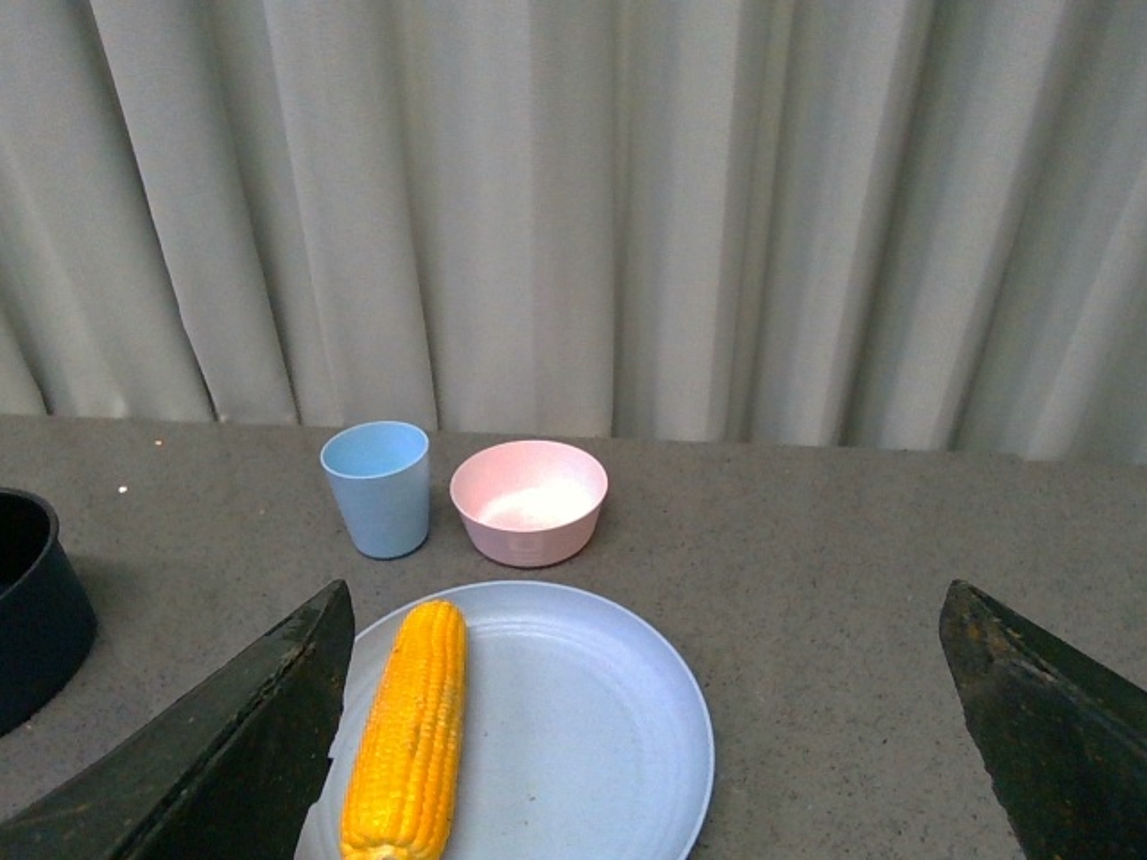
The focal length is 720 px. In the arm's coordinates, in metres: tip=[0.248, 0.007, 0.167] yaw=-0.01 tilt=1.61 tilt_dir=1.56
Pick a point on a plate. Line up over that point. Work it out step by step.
Plate: at (586, 744)
Where the gripper would land: below the picture
Error right in the picture ≈ -0.009 m
Error up in the picture ≈ 0.189 m
Picture right, in the arm's axes = (cos(yaw), sin(yaw)) = (cos(-0.01), sin(-0.01)) = (1.000, -0.010)
Picture up, in the arm's axes = (-sin(yaw), cos(yaw)) = (0.010, 1.000)
Move = error right × picture right + error up × picture up = -0.009 × (1.000, -0.010) + 0.189 × (0.010, 1.000) = (-0.007, 0.189) m
New position = tip + move = (0.248, 0.007) + (-0.007, 0.189) = (0.241, 0.196) m
Distance to move = √((-0.007)² + 0.189²) = 0.189 m
Already lined up (within 0.02 m)? 0.189 ≥ 0.02, so no
